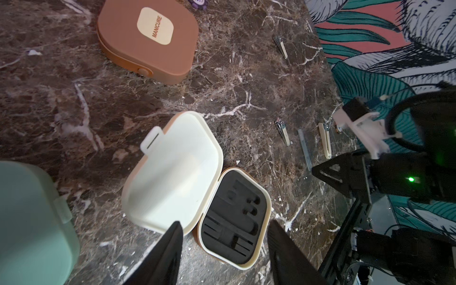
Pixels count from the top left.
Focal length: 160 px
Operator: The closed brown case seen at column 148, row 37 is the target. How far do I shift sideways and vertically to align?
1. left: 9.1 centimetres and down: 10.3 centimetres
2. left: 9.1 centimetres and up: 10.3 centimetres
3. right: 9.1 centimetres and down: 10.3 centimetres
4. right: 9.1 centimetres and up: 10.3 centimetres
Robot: 2
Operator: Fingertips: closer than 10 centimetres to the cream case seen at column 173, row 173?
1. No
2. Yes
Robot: 2
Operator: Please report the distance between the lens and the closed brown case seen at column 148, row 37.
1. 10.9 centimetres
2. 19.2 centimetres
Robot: 2
